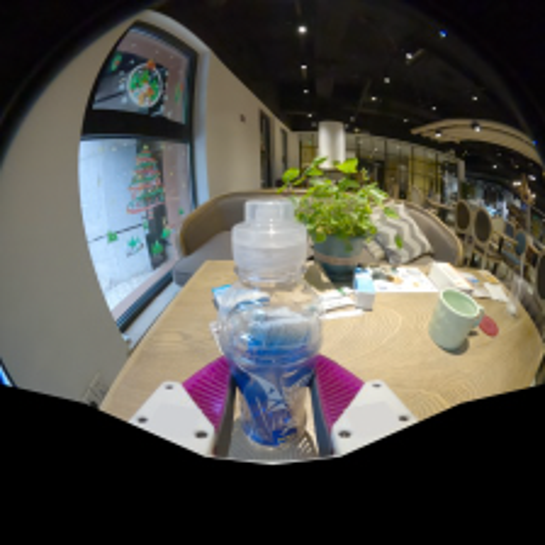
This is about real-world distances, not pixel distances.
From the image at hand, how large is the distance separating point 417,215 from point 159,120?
1938 millimetres

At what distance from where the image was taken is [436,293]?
0.441 metres

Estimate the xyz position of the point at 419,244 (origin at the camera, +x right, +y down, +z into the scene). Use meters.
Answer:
(0.970, -0.178, 1.161)

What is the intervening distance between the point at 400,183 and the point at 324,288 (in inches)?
260.13

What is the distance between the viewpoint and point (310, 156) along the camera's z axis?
18.414 feet

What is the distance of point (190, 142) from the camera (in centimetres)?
142.5

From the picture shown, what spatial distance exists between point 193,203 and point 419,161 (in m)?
6.732

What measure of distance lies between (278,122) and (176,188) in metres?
4.192

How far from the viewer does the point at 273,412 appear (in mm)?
107

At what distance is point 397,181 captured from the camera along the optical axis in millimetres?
5213

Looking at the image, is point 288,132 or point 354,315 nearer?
point 354,315

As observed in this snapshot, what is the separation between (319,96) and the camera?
3397 mm

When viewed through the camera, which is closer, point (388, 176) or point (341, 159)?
point (341, 159)

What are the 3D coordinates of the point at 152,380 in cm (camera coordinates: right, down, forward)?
(-18.4, 16.6, 25.0)

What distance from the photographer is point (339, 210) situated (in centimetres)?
43.8

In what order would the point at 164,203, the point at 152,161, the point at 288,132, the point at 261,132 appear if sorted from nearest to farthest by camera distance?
the point at 152,161, the point at 164,203, the point at 261,132, the point at 288,132

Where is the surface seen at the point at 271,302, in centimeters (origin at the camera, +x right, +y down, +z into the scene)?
(-0.1, 1.4, 9.5)

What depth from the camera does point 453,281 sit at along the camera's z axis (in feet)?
1.288

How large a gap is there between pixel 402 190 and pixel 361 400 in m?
6.893

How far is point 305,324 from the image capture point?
95mm

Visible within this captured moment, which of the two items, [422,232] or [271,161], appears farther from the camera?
[271,161]

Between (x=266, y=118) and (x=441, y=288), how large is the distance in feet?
13.751

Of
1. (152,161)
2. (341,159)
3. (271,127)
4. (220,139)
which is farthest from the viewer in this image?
(341,159)
